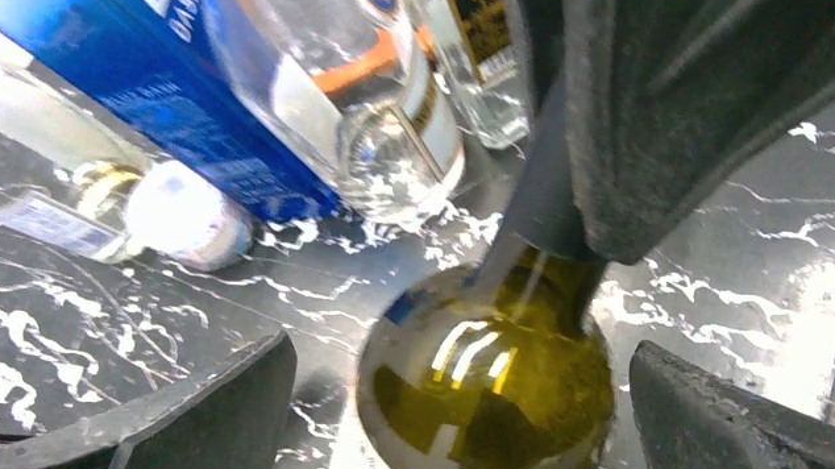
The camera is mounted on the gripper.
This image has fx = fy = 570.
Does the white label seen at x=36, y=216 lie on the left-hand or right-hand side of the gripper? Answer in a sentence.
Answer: In the photo, the white label seen at x=36, y=216 is found to the left of the gripper.
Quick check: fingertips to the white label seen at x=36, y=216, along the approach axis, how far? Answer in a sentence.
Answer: Only counting the approach direction, the white label seen at x=36, y=216 is forward of the fingertip plane by 17.1cm.
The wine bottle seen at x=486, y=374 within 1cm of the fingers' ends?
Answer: No
